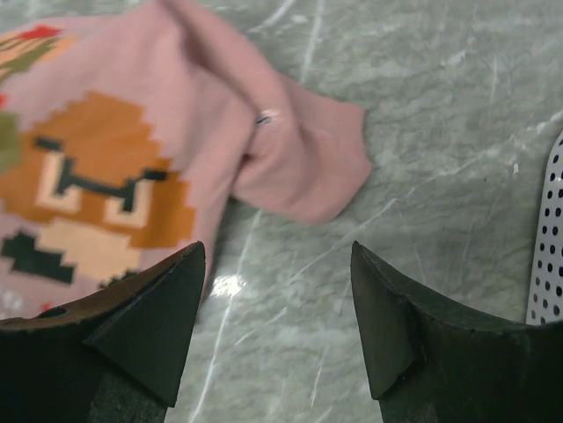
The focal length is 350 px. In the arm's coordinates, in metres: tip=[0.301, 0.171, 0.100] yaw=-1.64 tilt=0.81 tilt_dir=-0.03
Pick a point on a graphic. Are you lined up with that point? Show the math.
Graphic: pixel (89, 176)
Where the gripper would land if lowered straight down: (286, 228)
Gap right in the image ≈ -0.097 m
Gap up in the image ≈ 0.033 m
Image right, in the arm's axes = (cos(yaw), sin(yaw)) = (cos(-1.64), sin(-1.64)) = (-0.069, -0.998)
Image up, in the arm's axes = (-sin(yaw), cos(yaw)) = (0.998, -0.069)
Move = gap right * image right + gap up * image up = -0.097 * (-0.069, -0.998) + 0.033 * (0.998, -0.069) = (0.040, 0.095) m
Target = tip + move = (0.301, 0.171) + (0.040, 0.095) = (0.341, 0.266) m
Distance to move = sqrt(0.040^2 + 0.095^2) = 0.103 m
Lined up (within 0.02 m)? 0.103 >= 0.02, so no
